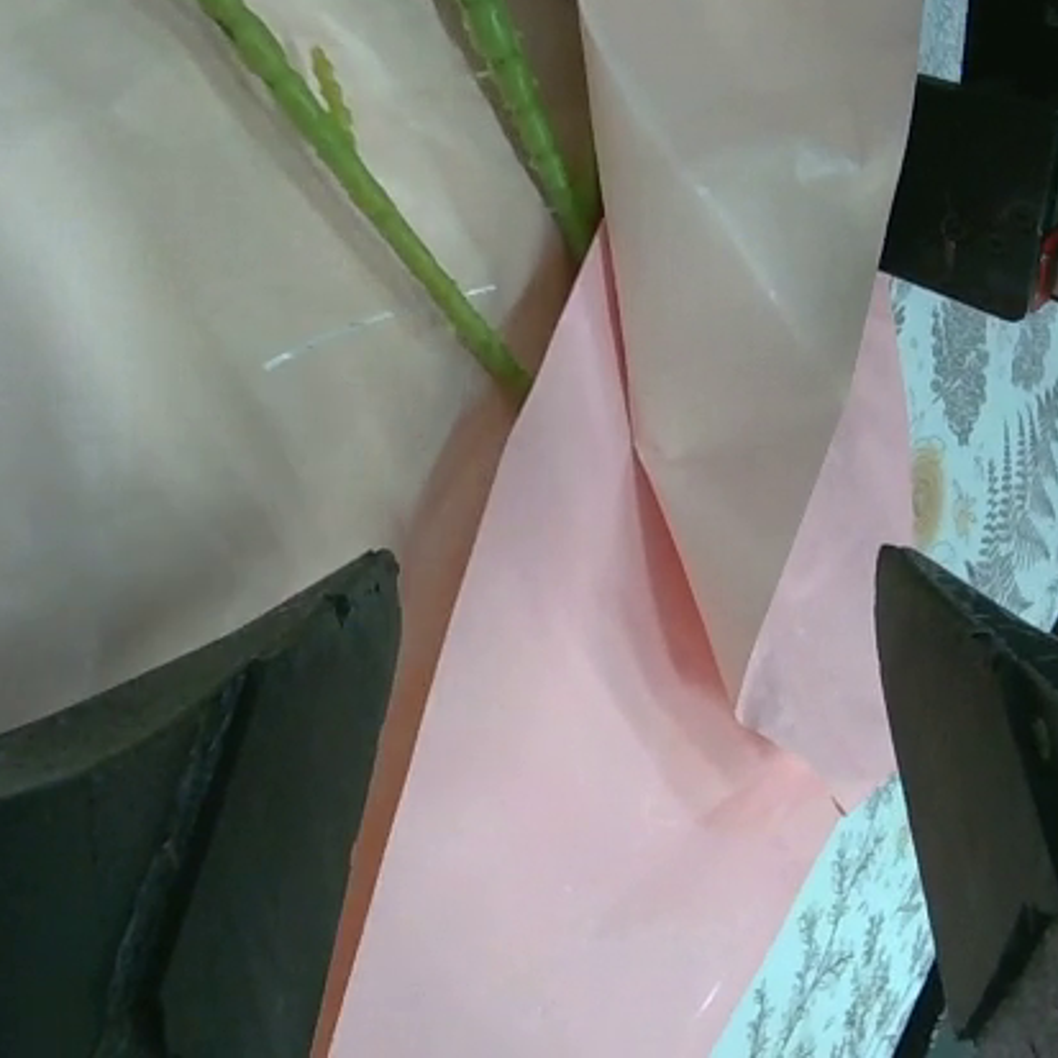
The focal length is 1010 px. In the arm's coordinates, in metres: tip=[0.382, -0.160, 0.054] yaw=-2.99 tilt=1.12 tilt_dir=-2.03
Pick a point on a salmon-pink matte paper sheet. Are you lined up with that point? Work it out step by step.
Salmon-pink matte paper sheet: at (605, 846)
Spot straight below the gripper: (434, 551)
Offset right in the image ≈ 0.050 m
Offset up in the image ≈ -0.071 m
Image right, in the arm's axes = (cos(yaw), sin(yaw)) = (cos(-2.99), sin(-2.99)) = (-0.989, -0.151)
Image up, in the arm's axes = (-sin(yaw), cos(yaw)) = (0.151, -0.989)
Move = offset right · image right + offset up · image up = 0.050 · (-0.989, -0.151) + (-0.071) · (0.151, -0.989) = (-0.060, 0.063) m
Goal = tip + move = (0.382, -0.160) + (-0.060, 0.063) = (0.322, -0.097) m
Distance to move = √((-0.060)² + 0.063²) = 0.087 m
Lined up (within 0.02 m)? 0.087 ≥ 0.02, so no
